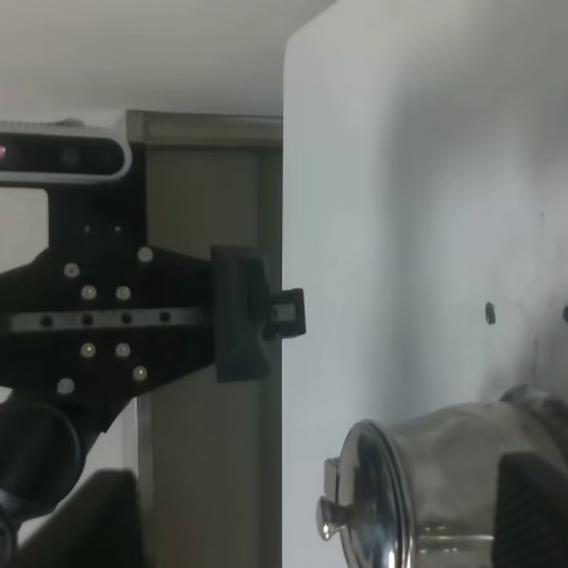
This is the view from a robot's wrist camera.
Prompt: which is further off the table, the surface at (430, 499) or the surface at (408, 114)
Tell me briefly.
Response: Of the surface at (430, 499) and the surface at (408, 114), the surface at (430, 499) is higher.

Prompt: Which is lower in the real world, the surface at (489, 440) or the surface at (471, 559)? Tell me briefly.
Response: The one that's lower is the surface at (489, 440).

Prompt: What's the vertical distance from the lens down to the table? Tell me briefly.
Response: The camera is 22.9 centimetres above the table.

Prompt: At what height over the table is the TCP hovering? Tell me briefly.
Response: The fingertips are 19.4 centimetres off the table.

